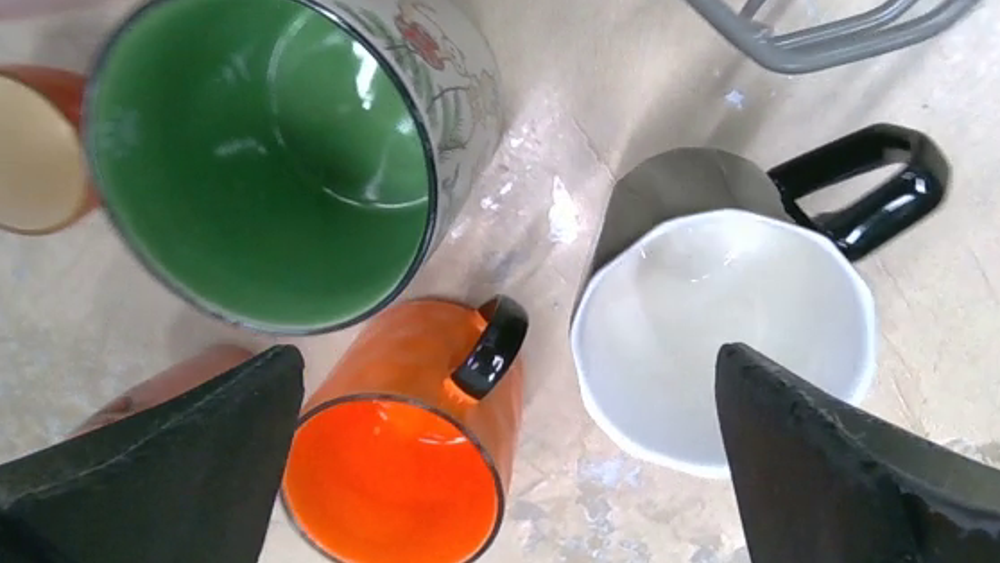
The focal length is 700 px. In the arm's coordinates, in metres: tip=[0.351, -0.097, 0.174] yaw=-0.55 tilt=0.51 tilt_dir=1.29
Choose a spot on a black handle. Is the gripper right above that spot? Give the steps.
Black handle: pixel (491, 357)
Where the gripper would land: (578, 176)
Offset right in the image ≈ -0.023 m
Offset up in the image ≈ -0.049 m
Image right, in the arm's axes = (cos(yaw), sin(yaw)) = (cos(-0.55), sin(-0.55)) = (0.853, -0.523)
Image up, in the arm's axes = (-sin(yaw), cos(yaw)) = (0.523, 0.853)
Move = offset right × image right + offset up × image up = -0.023 × (0.853, -0.523) + (-0.049) × (0.523, 0.853) = (-0.045, -0.030) m
Goal = tip + move = (0.351, -0.097) + (-0.045, -0.030) = (0.306, -0.127) m
Distance to move = √((-0.045)² + (-0.030)²) = 0.054 m
Lined up (within 0.02 m)? 0.054 ≥ 0.02, so no
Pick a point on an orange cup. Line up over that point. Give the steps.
Orange cup: pixel (396, 479)
Where the gripper would land: (578, 176)
Offset right in the image ≈ -0.077 m
Offset up in the image ≈ -0.136 m
Image right, in the arm's axes = (cos(yaw), sin(yaw)) = (cos(-0.55), sin(-0.55)) = (0.853, -0.523)
Image up, in the arm's axes = (-sin(yaw), cos(yaw)) = (0.523, 0.853)
Move = offset right × image right + offset up × image up = -0.077 × (0.853, -0.523) + (-0.136) × (0.523, 0.853) = (-0.137, -0.076) m
Goal = tip + move = (0.351, -0.097) + (-0.137, -0.076) = (0.214, -0.173) m
Distance to move = √((-0.137)² + (-0.076)²) = 0.157 m
Already lined up (within 0.02 m)? 0.157 ≥ 0.02, so no
